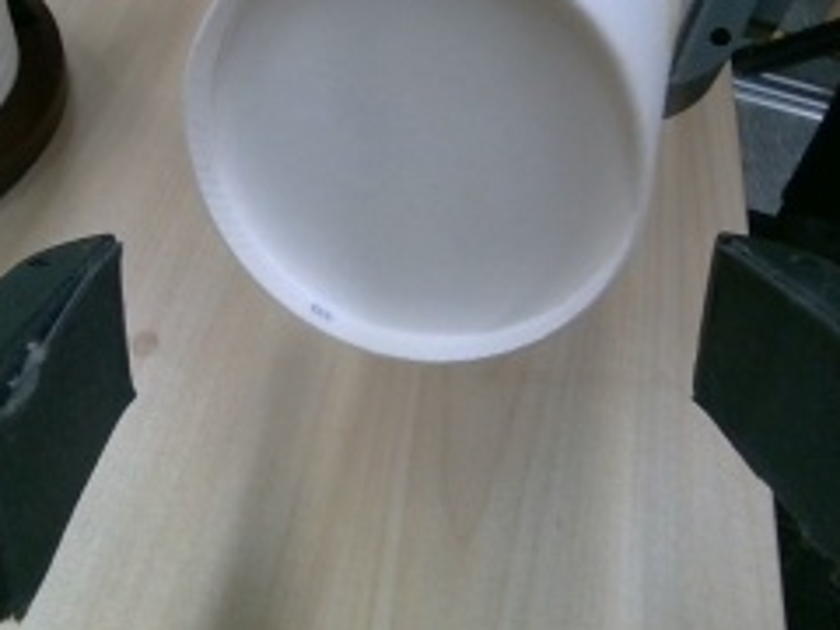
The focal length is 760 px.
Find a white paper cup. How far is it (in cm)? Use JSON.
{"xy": [428, 54], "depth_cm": 7.7}
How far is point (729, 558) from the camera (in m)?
0.167
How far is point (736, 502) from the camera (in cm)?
17.5
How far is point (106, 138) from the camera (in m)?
0.208
